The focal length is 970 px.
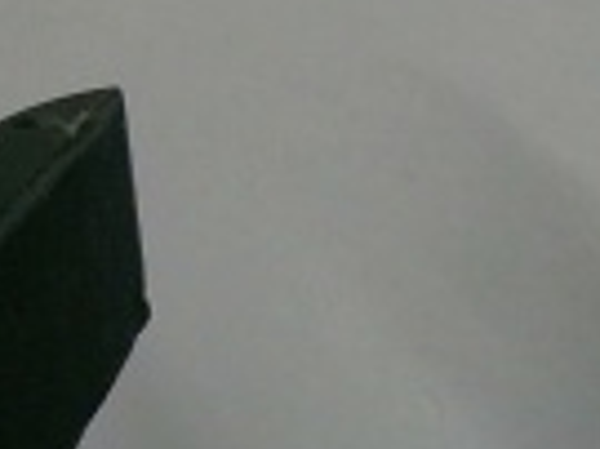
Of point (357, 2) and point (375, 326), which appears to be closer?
point (375, 326)

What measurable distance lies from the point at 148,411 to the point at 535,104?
0.279ft

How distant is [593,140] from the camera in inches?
6.33

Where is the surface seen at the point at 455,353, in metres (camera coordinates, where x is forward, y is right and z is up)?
(0.154, 0.025, -0.020)

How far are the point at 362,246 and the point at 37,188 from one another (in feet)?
0.30

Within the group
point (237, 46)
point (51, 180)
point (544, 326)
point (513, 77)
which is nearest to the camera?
point (51, 180)

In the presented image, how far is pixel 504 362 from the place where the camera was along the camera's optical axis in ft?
0.49

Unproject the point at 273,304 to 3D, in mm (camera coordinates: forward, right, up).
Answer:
(170, -4, -14)

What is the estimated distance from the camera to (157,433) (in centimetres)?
16.7

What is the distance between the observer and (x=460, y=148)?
0.17 meters

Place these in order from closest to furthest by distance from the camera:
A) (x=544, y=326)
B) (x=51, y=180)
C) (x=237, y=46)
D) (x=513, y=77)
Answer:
(x=51, y=180)
(x=544, y=326)
(x=513, y=77)
(x=237, y=46)

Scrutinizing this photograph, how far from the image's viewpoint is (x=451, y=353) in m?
0.15

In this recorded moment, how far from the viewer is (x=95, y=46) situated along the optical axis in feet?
0.69

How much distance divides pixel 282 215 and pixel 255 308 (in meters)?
0.02

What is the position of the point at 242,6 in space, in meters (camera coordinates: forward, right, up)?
(0.202, -0.011, 0.046)

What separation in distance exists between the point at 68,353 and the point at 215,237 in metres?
0.09

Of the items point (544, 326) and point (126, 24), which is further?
point (126, 24)

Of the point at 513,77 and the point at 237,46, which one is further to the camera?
the point at 237,46

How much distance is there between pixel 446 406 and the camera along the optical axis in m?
0.15

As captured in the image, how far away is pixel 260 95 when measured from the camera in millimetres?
191

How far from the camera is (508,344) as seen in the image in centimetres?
15.1

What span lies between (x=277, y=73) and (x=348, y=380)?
0.07m
